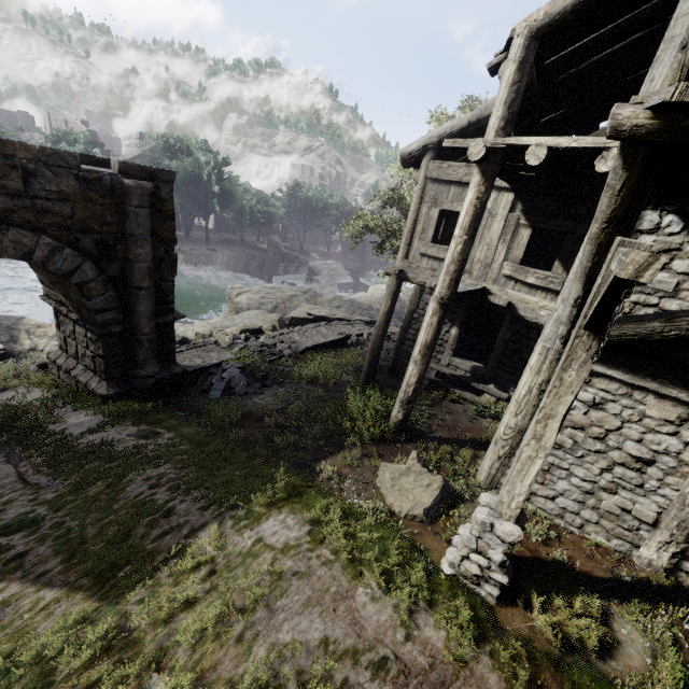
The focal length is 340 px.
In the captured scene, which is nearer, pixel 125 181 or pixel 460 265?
pixel 460 265

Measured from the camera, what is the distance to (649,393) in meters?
5.18

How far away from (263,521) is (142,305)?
638cm

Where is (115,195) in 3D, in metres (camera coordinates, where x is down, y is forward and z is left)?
(-3.31, 7.65, 5.08)

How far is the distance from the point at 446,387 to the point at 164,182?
10.1 meters

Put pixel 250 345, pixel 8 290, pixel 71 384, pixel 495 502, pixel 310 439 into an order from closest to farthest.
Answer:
pixel 495 502
pixel 310 439
pixel 71 384
pixel 250 345
pixel 8 290

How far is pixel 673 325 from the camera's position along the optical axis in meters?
4.38

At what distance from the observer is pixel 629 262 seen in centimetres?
233

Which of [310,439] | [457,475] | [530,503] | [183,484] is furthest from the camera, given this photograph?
[310,439]

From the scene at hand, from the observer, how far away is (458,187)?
8914 mm

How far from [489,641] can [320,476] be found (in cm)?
365

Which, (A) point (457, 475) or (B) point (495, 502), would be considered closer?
(B) point (495, 502)

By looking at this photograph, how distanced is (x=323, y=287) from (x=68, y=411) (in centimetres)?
4029

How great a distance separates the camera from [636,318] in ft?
15.5

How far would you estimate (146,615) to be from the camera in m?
3.93

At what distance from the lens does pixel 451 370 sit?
12117 mm

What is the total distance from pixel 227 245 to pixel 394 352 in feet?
147

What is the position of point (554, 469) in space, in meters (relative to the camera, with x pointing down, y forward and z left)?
(2.23, 6.14, -3.75)

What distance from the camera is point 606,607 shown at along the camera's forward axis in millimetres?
4801

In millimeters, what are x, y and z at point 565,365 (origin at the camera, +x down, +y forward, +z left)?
(229, 3760, -2414)

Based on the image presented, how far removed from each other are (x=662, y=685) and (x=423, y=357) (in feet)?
17.8

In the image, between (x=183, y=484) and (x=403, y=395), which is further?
(x=403, y=395)

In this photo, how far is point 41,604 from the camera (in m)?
3.92
